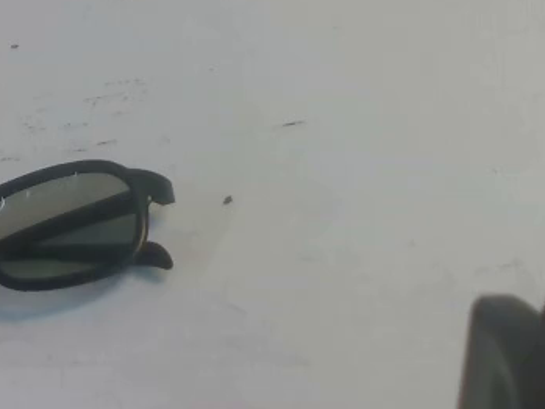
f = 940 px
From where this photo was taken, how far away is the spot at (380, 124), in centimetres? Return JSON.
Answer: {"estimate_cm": 40.4}
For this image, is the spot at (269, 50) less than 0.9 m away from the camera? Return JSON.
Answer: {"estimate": true}
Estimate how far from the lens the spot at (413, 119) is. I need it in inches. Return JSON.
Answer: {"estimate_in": 15.8}
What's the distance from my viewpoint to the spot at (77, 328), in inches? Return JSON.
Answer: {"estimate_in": 13.7}
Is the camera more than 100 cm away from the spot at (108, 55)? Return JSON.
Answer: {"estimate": false}
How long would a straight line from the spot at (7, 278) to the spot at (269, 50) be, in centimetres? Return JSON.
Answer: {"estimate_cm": 17.9}
